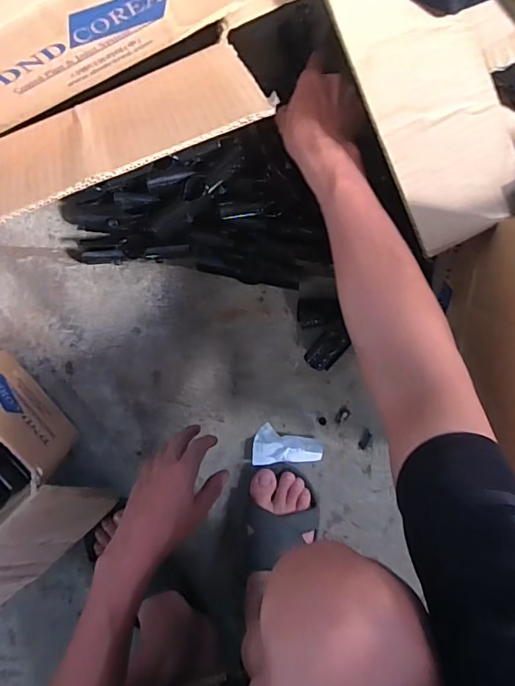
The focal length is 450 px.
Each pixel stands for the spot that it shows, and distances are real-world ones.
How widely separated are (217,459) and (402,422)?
0.34 m

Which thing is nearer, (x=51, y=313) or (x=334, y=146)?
(x=334, y=146)

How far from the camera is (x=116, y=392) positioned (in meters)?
0.61

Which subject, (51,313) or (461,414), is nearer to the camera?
(461,414)

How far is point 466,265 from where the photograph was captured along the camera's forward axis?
0.48 m

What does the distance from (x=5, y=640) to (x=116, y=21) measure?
775 mm

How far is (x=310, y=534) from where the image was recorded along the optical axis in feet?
2.06

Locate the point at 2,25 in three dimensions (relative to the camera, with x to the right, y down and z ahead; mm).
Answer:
(-170, -212, 302)

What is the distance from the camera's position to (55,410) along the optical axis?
58.6cm

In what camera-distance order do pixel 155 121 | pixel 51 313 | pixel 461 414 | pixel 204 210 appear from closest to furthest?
pixel 461 414
pixel 155 121
pixel 204 210
pixel 51 313

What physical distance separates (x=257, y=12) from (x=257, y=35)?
127 mm

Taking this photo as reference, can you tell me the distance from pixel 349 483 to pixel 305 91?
50.3 cm

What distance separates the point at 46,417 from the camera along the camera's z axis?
56.2 cm

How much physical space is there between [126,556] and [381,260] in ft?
1.12

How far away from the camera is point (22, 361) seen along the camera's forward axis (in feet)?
1.96

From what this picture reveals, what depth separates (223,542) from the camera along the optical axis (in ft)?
2.07

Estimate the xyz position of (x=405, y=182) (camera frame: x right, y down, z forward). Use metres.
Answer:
(0.132, -0.143, 0.405)

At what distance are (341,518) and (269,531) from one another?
4.39 inches

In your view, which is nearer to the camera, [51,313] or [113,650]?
[113,650]

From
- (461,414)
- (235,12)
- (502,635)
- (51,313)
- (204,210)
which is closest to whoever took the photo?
(502,635)

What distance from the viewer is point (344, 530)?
64.3 centimetres

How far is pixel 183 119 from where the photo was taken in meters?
0.36

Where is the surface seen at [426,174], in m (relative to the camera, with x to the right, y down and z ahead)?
(0.152, -0.151, 0.407)
